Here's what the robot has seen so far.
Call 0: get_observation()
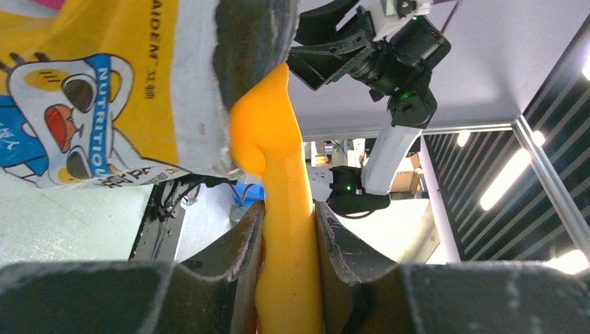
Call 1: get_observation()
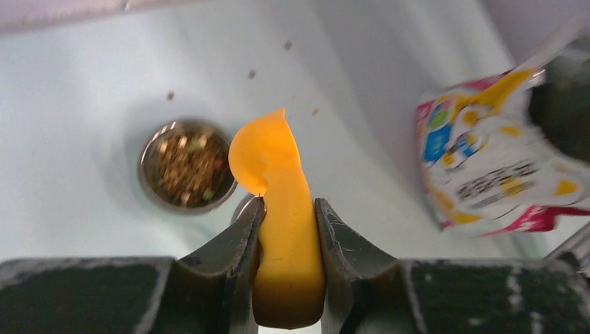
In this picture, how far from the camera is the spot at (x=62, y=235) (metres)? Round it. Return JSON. {"value_m": 0.39}
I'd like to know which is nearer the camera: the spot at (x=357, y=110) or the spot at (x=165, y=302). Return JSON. {"value": "spot at (x=165, y=302)"}
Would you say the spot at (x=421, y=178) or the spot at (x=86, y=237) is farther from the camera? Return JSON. {"value": "spot at (x=421, y=178)"}
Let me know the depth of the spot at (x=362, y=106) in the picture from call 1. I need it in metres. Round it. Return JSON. {"value_m": 0.56}
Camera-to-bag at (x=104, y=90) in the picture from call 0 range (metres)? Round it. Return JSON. {"value_m": 0.18}
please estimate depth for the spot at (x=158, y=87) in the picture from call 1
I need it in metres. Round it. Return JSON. {"value_m": 0.47}
